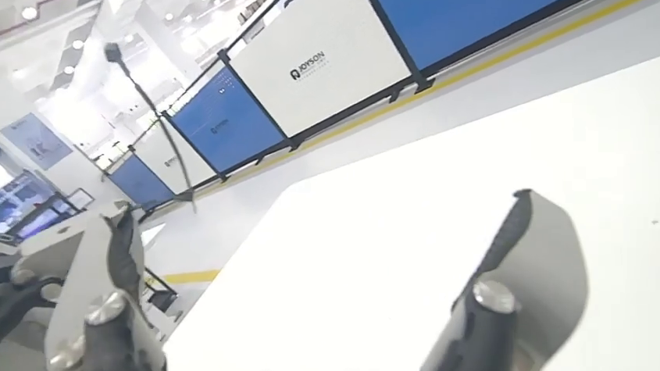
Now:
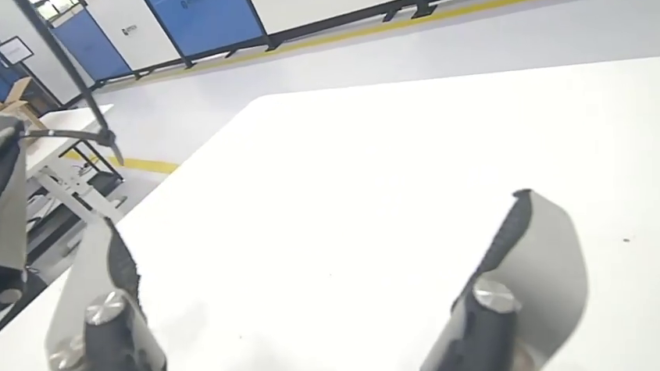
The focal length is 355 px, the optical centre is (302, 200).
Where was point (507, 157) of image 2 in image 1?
[519, 177]
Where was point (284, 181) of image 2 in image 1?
[325, 248]
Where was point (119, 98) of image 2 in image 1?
[167, 220]
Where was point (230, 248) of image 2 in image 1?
[287, 317]
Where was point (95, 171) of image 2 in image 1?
[152, 291]
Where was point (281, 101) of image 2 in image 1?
[310, 183]
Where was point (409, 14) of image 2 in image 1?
[412, 91]
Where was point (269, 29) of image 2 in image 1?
[288, 133]
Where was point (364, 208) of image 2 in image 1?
[401, 253]
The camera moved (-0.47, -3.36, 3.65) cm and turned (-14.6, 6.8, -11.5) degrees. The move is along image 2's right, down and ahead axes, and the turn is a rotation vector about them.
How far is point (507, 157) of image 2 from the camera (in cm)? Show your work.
Match in image 1: (519, 177)
Lens distortion: small
Corrected for the turn = (519, 177) rotated by (14.6, -6.8, 11.5) degrees = (480, 127)
Parallax in y = 127 - 157 = -30 px
Pixels from centre = 127 - 200 = -73 px
Depth = (focal length * move down - pixels from centre * move ahead) / parallax = (355 * (-3.36) - (-73) * 3.65) / (-30) = (-1192.8 - (-266.45)) / (-30) = -926.35 / (-30) = 30.9 cm
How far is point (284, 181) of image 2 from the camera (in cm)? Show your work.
Match in image 1: (325, 248)
Lens distortion: small
Corrected for the turn = (325, 248) rotated by (14.6, -6.8, 11.5) degrees = (282, 157)
Parallax in y = 157 - 181 = -24 px
Pixels from centre = 157 - 200 = -43 px
Depth = (focal length * move down - pixels from centre * move ahead) / parallax = (355 * (-3.36) - (-43) * 3.65) / (-24) = (-1192.8 - (-156.95)) / (-24) = -1035.85 / (-24) = 43.2 cm
